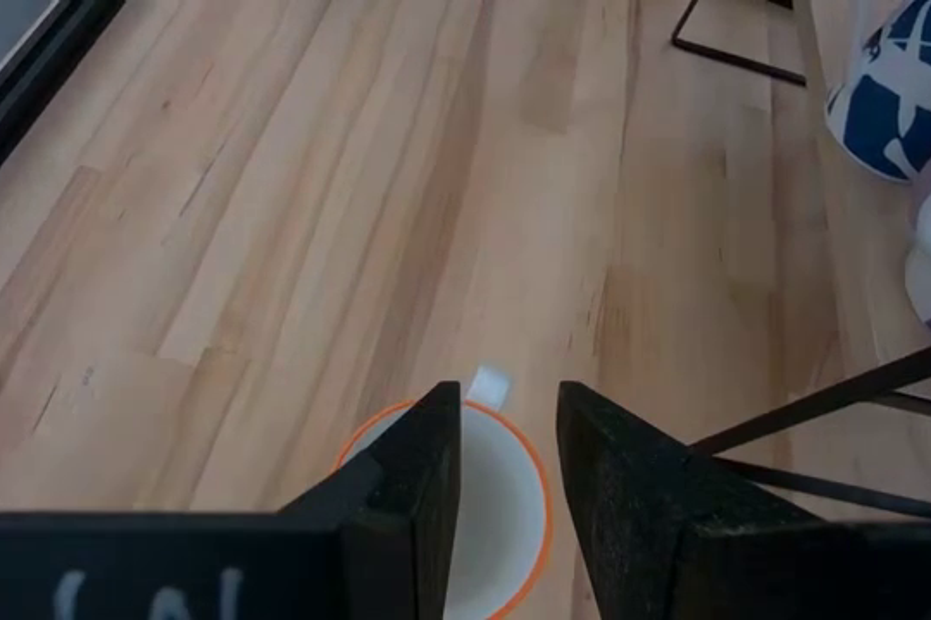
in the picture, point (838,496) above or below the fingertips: below
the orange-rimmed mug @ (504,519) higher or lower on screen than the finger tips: lower
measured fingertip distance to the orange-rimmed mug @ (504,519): 4.8 inches
